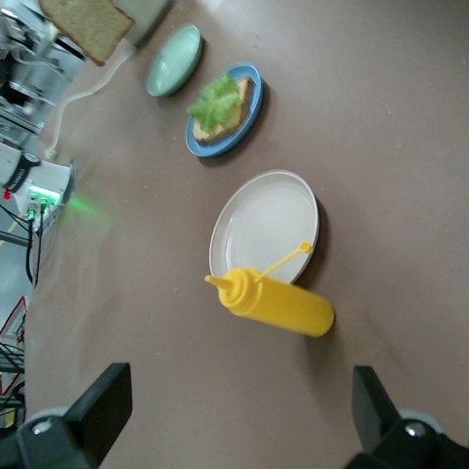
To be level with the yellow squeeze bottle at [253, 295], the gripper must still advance 179 millimetres.
